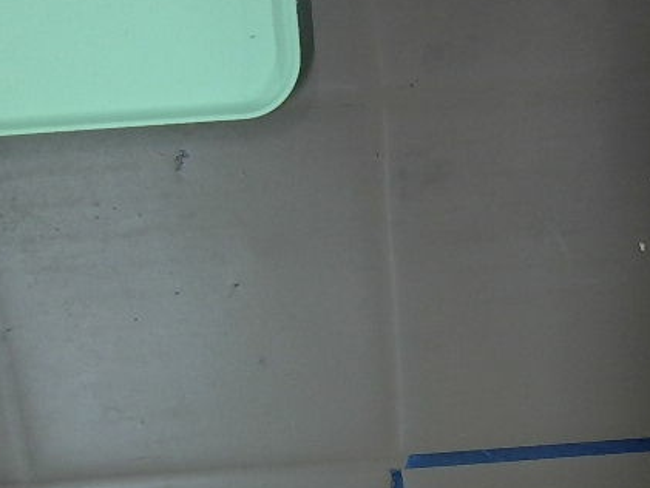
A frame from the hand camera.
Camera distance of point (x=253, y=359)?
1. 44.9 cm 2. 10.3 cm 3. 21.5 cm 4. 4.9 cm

1. 44.9 cm

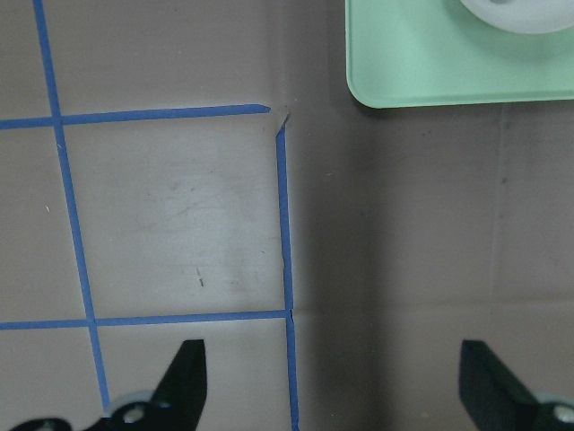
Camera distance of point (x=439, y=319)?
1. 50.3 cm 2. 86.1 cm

1. 50.3 cm

